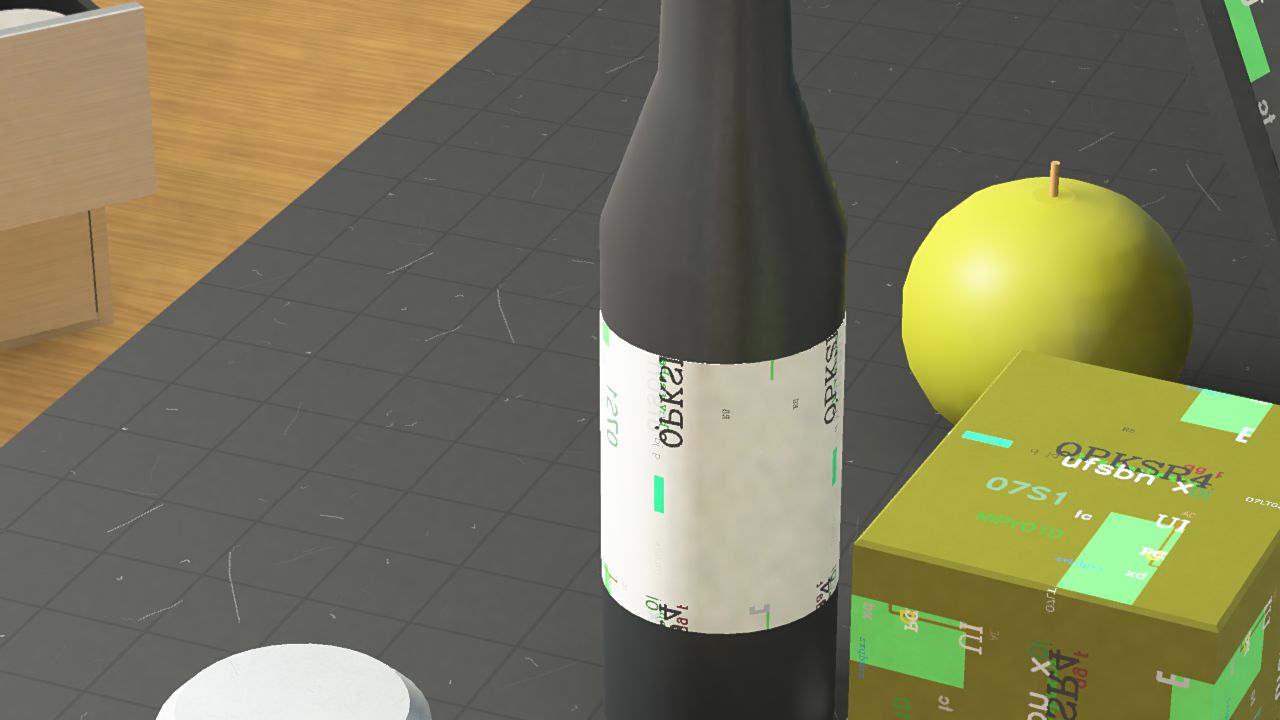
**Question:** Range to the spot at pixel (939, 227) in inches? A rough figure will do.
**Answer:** 41 inches

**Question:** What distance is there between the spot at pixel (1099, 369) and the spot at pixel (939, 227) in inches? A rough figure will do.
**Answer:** 16 inches

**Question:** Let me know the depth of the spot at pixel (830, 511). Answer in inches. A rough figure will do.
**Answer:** 35 inches

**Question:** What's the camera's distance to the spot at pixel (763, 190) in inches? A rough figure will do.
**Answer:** 33 inches

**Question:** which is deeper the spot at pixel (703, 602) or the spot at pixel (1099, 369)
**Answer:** the spot at pixel (703, 602)

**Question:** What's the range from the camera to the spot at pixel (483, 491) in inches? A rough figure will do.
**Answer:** 41 inches

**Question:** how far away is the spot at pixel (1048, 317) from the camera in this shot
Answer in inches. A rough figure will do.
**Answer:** 39 inches

